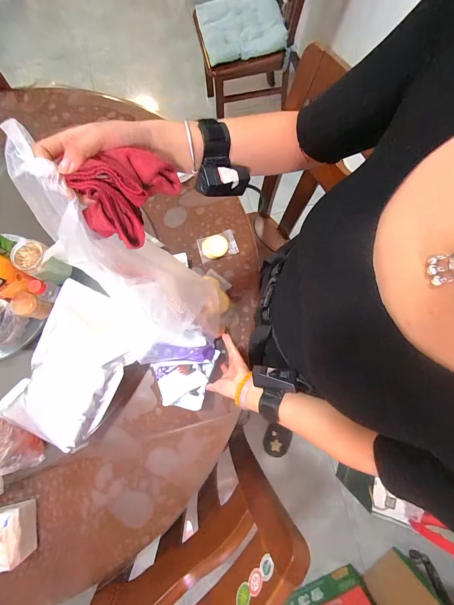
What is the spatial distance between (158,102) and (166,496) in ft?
7.965

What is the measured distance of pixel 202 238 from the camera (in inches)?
28.05

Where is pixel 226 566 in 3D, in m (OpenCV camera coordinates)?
(0.000, 0.451, 0.451)

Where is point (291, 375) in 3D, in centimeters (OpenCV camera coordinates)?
(10.0, 11.4, 41.2)

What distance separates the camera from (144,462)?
1.925 ft

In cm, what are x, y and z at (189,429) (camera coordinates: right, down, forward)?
(-8.5, 28.9, 60.1)

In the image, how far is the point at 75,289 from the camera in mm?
560

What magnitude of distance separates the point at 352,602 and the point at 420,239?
4.989 ft

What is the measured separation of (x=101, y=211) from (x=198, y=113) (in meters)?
2.373

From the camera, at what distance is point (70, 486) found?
0.583 metres

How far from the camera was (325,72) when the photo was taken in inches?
23.61

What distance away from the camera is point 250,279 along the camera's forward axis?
68.0cm

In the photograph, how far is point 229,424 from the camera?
593 mm

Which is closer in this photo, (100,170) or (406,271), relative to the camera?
(406,271)

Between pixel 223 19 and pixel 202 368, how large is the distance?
1.614 meters

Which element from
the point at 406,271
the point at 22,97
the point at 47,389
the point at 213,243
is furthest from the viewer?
the point at 22,97

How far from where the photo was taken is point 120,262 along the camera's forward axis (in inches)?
13.78

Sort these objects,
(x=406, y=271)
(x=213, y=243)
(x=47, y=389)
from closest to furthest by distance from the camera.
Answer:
(x=406, y=271) < (x=47, y=389) < (x=213, y=243)

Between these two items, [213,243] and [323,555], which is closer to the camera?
[213,243]

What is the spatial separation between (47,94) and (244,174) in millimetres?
885

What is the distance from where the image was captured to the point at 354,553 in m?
1.206

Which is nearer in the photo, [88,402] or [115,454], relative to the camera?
[88,402]

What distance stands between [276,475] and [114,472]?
36.40 inches
